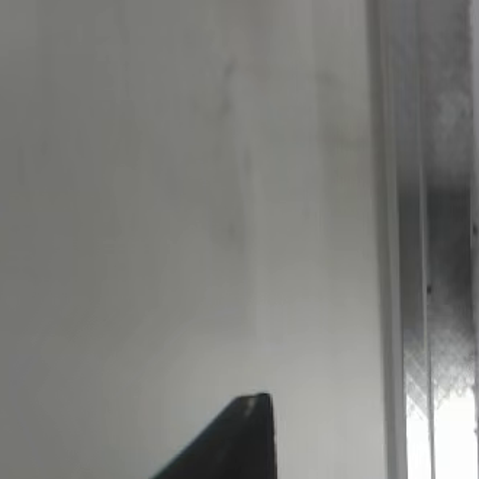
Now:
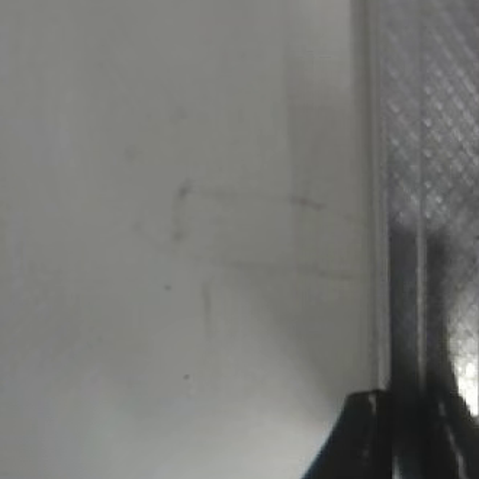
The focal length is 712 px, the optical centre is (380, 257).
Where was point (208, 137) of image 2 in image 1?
[242, 17]
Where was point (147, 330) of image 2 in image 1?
[193, 175]
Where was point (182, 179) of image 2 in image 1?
[222, 50]
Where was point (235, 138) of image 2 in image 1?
[264, 18]
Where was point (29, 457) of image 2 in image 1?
[98, 280]
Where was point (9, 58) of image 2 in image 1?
out of view
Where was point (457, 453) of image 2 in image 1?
on the gripper
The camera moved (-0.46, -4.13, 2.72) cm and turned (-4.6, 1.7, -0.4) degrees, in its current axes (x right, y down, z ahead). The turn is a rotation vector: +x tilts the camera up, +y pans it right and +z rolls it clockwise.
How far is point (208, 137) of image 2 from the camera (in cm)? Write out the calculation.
Match in image 1: (242, 17)
Lens distortion: small
Without the rotation = (242, 17) rotated by (4.6, -1.7, 0.4) degrees = (217, -51)
Parallax in y = -51 - 137 = -188 px
Pixels from centre = -51 - 257 = -308 px
Depth = (focal length × move down - pixels from centre × move ahead) / parallax = (712 × (-4.13) - (-308) × 2.72) / (-188) = (-2940.56 - (-837.76)) / (-188) = -2102.8 / (-188) = 11.2 cm
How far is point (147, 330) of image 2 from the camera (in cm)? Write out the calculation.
Match in image 1: (193, 175)
Lens distortion: small
Without the rotation = (193, 175) rotated by (4.6, -1.7, 0.4) degrees = (168, 114)
Parallax in y = 114 - 330 = -216 px
Pixels from centre = 114 - 257 = -143 px
Depth = (focal length × move down - pixels from centre × move ahead) / parallax = (712 × (-4.13) - (-143) × 2.72) / (-216) = (-2940.56 - (-388.96)) / (-216) = -2551.6 / (-216) = 11.8 cm
